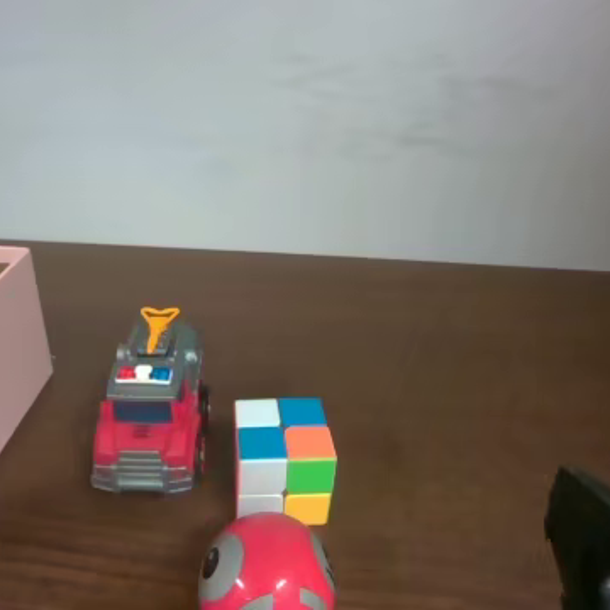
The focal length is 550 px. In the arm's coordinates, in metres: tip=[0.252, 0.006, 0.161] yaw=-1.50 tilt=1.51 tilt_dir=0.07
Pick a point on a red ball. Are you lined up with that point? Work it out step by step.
Red ball: pixel (266, 568)
Going straight down, the gripper lands: below the image
Gap right in the image ~ 0.007 m
Gap up in the image ~ 0.076 m
Image right, in the arm's axes = (cos(yaw), sin(yaw)) = (cos(-1.50), sin(-1.50)) = (0.071, -0.997)
Image up, in the arm's axes = (-sin(yaw), cos(yaw)) = (0.997, 0.071)
Move = gap right * image right + gap up * image up = 0.007 * (0.071, -0.997) + 0.076 * (0.997, 0.071) = (0.076, -0.002) m
Target = tip + move = (0.252, 0.006) + (0.076, -0.002) = (0.328, 0.004) m
Distance to move = sqrt(0.076**2 + (-0.002)**2) = 0.076 m
Lined up (within 0.02 m)? 0.076 >= 0.02, so no
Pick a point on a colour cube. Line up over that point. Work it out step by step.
Colour cube: pixel (285, 456)
Going straight down, the gripper lands: below the image
Gap right in the image ~ 0.018 m
Gap up in the image ~ 0.141 m
Image right, in the arm's axes = (cos(yaw), sin(yaw)) = (cos(-1.50), sin(-1.50)) = (0.071, -0.997)
Image up, in the arm's axes = (-sin(yaw), cos(yaw)) = (0.997, 0.071)
Move = gap right * image right + gap up * image up = 0.018 * (0.071, -0.997) + 0.141 * (0.997, 0.071) = (0.142, -0.008) m
Target = tip + move = (0.252, 0.006) + (0.142, -0.008) = (0.394, -0.002) m
Distance to move = sqrt(0.142**2 + (-0.008)**2) = 0.142 m
Lined up before moving (within 0.02 m)? 0.142 >= 0.02, so no
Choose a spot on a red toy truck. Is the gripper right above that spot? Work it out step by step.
Red toy truck: pixel (155, 422)
Going straight down, the gripper lands: below the image
Gap right in the image ~ -0.052 m
Gap up in the image ~ 0.170 m
Image right, in the arm's axes = (cos(yaw), sin(yaw)) = (cos(-1.50), sin(-1.50)) = (0.071, -0.997)
Image up, in the arm's axes = (-sin(yaw), cos(yaw)) = (0.997, 0.071)
Move = gap right * image right + gap up * image up = -0.052 * (0.071, -0.997) + 0.170 * (0.997, 0.071) = (0.166, 0.064) m
Target = tip + move = (0.252, 0.006) + (0.166, 0.064) = (0.418, 0.070) m
Distance to move = sqrt(0.166**2 + 0.064**2) = 0.178 m
Lined up (within 0.02 m)? 0.178 >= 0.02, so no
